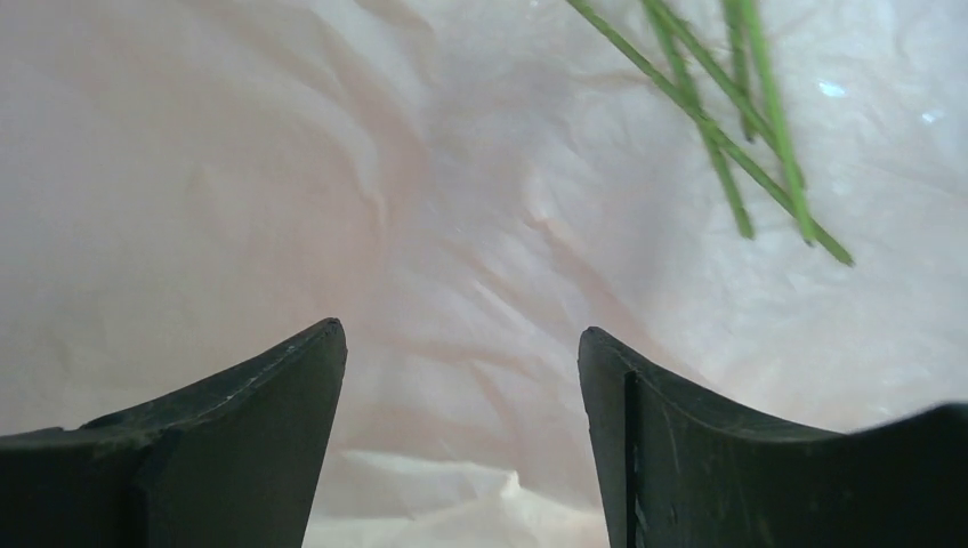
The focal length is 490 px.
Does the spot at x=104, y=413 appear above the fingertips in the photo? no
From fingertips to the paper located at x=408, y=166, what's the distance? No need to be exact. approx. 7 in
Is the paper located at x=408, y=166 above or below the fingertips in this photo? above
